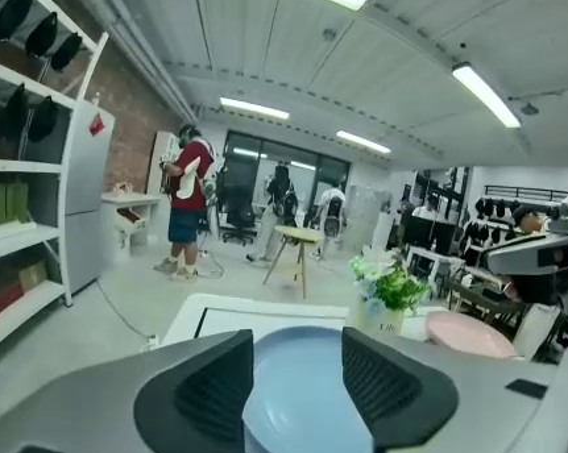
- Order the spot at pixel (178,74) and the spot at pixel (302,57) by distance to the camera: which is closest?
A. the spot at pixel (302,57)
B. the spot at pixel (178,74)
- A
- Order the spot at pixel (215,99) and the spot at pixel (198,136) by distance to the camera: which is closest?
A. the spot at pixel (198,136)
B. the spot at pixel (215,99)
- A
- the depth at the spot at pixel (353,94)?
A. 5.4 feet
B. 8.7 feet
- B
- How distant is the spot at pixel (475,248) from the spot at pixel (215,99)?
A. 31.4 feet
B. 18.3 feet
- B
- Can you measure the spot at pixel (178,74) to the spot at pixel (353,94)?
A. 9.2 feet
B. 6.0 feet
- A
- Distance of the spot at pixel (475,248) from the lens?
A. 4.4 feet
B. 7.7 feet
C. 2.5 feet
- B
